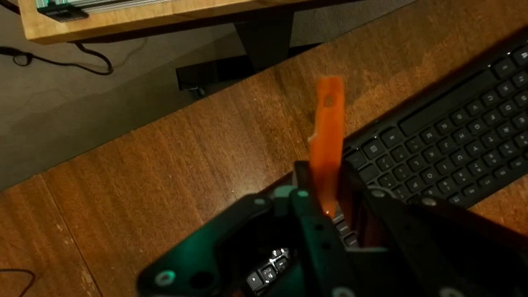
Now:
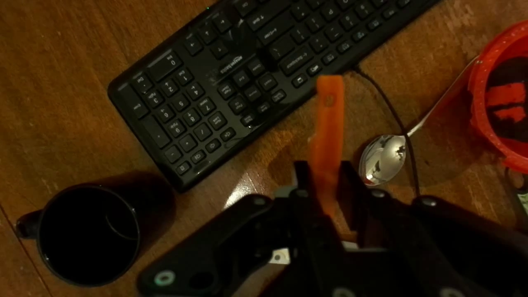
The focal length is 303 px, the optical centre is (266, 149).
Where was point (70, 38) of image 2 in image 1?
[179, 181]
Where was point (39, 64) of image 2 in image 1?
[151, 201]
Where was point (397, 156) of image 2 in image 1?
out of view
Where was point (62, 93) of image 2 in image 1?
[168, 226]
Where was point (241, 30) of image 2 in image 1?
hidden
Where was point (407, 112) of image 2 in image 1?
hidden
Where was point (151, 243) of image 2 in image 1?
out of view
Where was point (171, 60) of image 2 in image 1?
hidden
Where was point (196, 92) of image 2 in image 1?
hidden
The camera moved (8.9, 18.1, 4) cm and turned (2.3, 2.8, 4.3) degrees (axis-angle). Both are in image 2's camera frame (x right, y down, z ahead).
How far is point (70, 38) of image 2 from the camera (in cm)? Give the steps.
Same point in image 1: (179, 181)
Lens distortion: small
Corrected for the turn = (179, 181) rotated by (-2.3, -2.8, -4.3) degrees = (165, 201)
Disparity in y = 201 - 38 = 163 px
Pixels from centre = 201 - 149 = 52 px
Depth = (focal length * move down - pixels from centre * move ahead) / disparity = (303 * 18.1 - 52 * 4) / 163 = (5484.3 - 208) / 163 = 5276.3 / 163 = 32.4 cm
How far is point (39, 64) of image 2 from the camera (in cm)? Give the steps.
Same point in image 1: (151, 201)
Lens distortion: small
Corrected for the turn = (151, 201) rotated by (-2.3, -2.8, -4.3) degrees = (138, 224)
Disparity in y = 224 - 64 = 160 px
Pixels from centre = 224 - 149 = 75 px
Depth = (focal length * move down - pixels from centre * move ahead) / disparity = (303 * 18.1 - 75 * 4) / 160 = (5484.3 - 300) / 160 = 5184.3 / 160 = 32.4 cm
